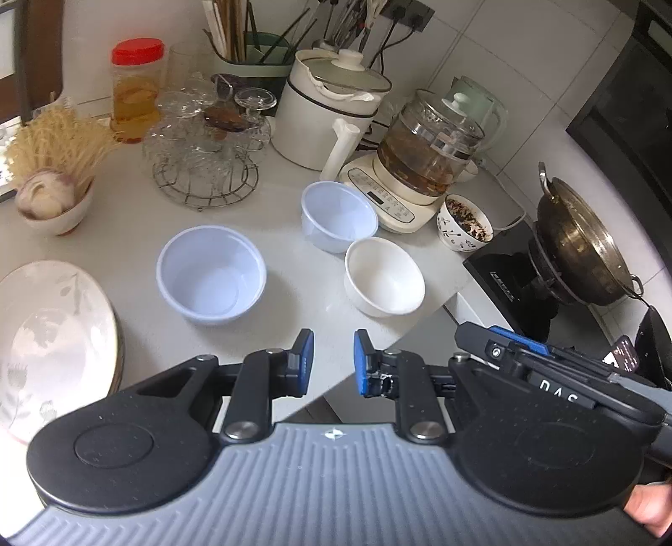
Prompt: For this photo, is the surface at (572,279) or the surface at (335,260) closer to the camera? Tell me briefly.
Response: Should be the surface at (335,260).

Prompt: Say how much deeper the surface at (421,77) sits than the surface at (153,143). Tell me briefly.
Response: Estimated 59.4 cm.

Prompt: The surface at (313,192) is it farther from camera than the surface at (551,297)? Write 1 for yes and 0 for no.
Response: 0

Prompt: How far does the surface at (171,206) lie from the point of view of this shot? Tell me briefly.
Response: Looks like 39.4 cm.

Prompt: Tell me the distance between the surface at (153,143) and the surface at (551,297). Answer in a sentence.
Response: That's roughly 88.2 cm.

